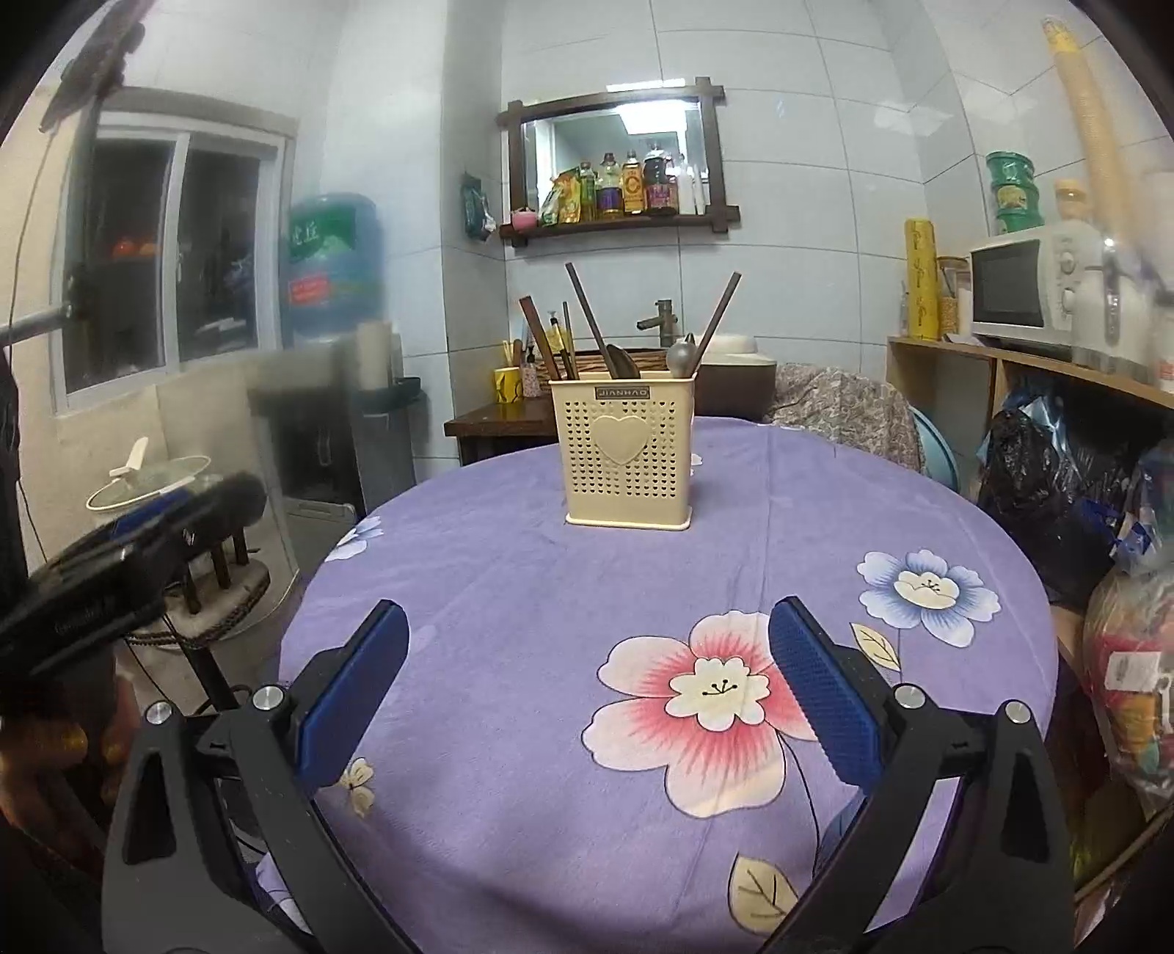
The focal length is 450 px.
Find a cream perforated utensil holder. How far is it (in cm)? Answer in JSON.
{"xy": [625, 435], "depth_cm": 43.7}
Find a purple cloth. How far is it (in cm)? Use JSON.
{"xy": [495, 836], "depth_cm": 15.7}
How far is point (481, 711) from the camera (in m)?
0.238
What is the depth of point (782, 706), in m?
0.222
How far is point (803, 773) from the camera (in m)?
0.173
